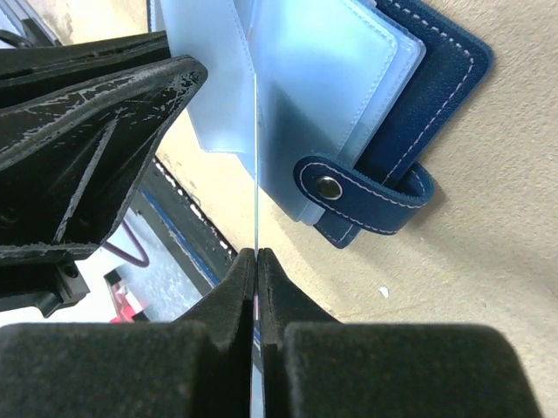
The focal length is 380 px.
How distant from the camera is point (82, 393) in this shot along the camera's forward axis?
3.0cm

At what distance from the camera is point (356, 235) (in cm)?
16.3

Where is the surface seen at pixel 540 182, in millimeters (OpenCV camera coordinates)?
(69, -7, 102)

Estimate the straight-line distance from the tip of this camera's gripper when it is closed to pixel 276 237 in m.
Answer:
0.074

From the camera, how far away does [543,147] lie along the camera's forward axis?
9.8 cm

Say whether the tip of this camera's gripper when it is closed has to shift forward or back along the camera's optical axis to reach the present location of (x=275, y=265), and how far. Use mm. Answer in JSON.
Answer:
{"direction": "back", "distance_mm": 29}

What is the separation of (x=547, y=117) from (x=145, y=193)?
0.334 metres

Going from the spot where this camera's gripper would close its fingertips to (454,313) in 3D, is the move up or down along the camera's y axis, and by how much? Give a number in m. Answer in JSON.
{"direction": "down", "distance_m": 0.022}

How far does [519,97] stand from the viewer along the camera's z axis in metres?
0.097

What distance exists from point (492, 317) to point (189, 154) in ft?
0.660

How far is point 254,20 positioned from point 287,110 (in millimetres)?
33

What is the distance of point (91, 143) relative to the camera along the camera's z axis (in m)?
0.119

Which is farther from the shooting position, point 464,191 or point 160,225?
point 160,225

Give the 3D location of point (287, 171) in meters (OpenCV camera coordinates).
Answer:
(0.003, -0.015, 0.154)

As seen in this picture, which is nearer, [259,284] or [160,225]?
[259,284]

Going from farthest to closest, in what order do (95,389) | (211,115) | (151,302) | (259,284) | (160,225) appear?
(151,302) > (160,225) > (211,115) > (259,284) > (95,389)

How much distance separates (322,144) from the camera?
0.441 feet

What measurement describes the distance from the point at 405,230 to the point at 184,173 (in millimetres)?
186

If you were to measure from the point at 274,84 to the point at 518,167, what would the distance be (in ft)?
0.268

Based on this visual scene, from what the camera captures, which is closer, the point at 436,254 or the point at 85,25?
the point at 436,254

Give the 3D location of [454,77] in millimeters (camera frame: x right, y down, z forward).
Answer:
(46, -35, 102)

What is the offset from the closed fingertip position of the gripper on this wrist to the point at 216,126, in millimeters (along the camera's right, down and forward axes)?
(-18, -53, 11)

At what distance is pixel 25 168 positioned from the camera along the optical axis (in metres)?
0.110

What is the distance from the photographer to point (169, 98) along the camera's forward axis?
13.0cm

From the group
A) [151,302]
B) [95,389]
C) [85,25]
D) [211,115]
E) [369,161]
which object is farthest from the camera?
[151,302]

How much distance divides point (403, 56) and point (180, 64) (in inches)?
2.73

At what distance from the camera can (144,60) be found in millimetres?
127
